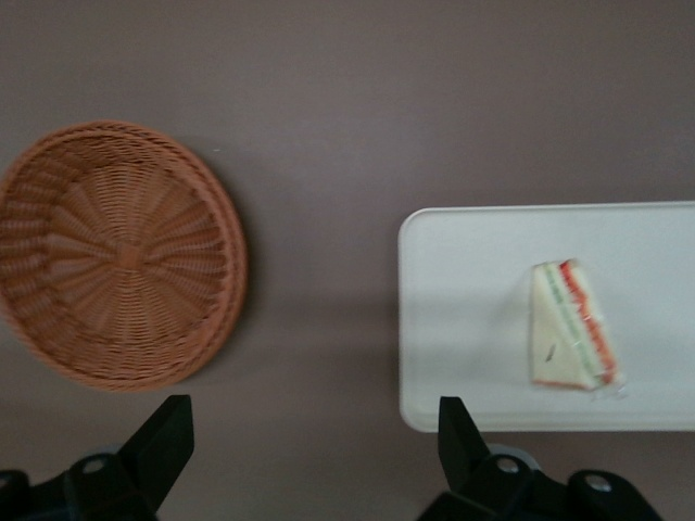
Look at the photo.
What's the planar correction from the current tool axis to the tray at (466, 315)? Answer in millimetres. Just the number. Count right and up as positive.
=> [+149, -59]
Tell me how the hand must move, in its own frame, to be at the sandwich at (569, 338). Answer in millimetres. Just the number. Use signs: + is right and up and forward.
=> [+258, -78, +294]
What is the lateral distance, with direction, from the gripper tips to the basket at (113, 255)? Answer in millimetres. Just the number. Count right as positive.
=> -263
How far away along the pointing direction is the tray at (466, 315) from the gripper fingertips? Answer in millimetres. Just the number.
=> 321
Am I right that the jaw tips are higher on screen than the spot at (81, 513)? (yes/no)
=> Yes.
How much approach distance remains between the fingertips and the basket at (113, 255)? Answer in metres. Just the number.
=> 0.33
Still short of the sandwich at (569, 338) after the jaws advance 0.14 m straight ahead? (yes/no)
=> Yes.
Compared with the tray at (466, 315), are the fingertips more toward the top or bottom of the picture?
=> Bottom.
